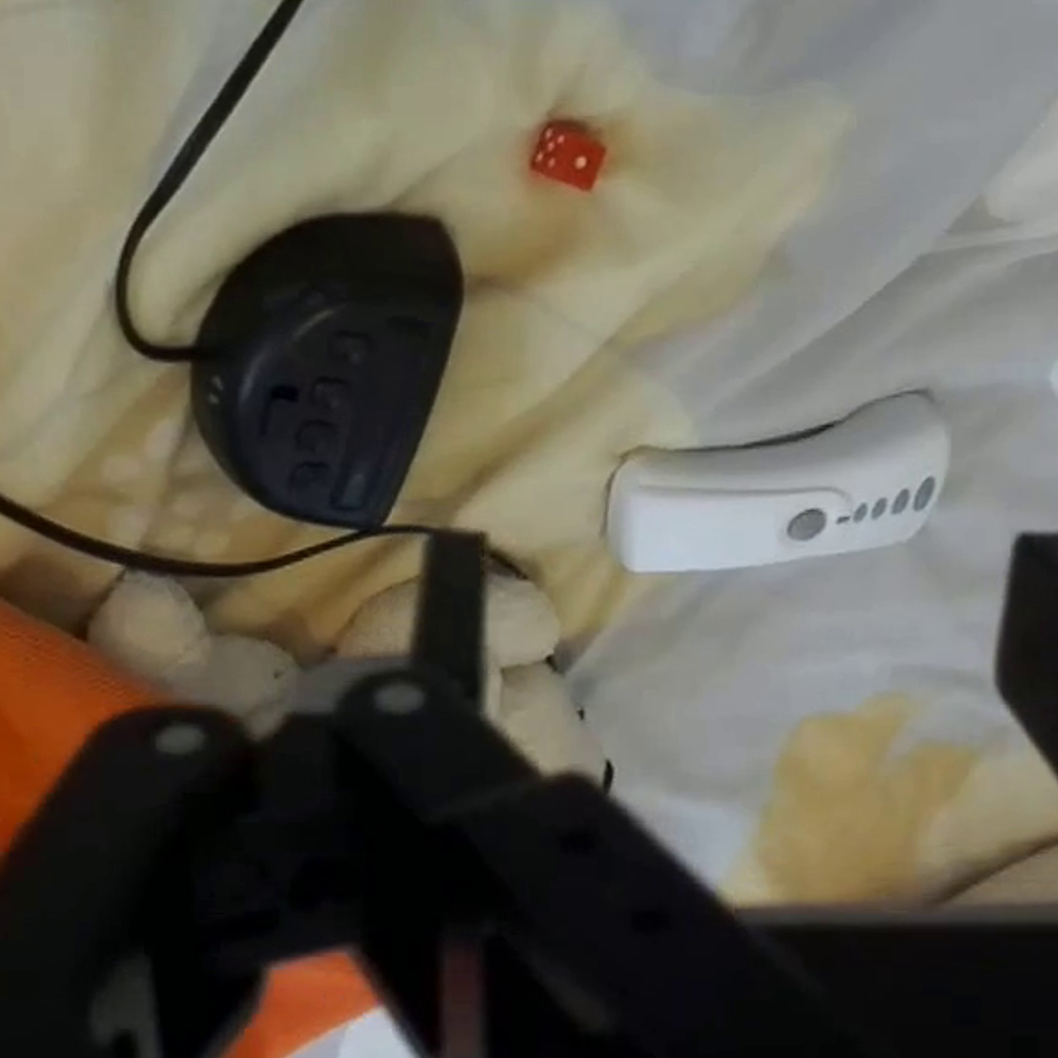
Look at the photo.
### How much jaw opening does the white remote require? Round it. Write numbers in words.
five centimetres

### How long is the white remote at its longest point? Round it. Write numbers in words.
thirteen centimetres

### how far away is the white remote from the camera in this shot
Round it. Write numbers in words.
forty-nine centimetres

### the depth at the red die? Round it. Write numbers in words.
forty centimetres

